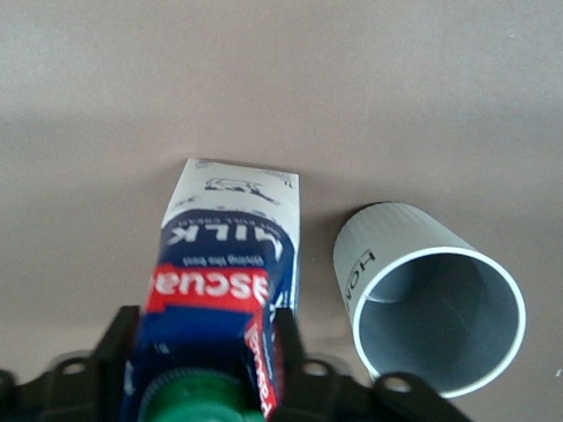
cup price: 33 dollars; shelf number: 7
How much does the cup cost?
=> 33 dollars
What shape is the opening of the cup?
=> Round
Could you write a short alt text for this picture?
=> A milk carton with a green cap sits between black gripper fingers, next to an empty-looking white cup on a plain surface.
Gripper aimed at the milk @ [230, 243], within 50 mm? (Y/N)
=> Y
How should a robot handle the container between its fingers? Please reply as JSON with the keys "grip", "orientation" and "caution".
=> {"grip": "firm but gentle, on the sides", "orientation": "keep the cap facing up", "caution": "squeezing too hard could crush it or make it leak"}
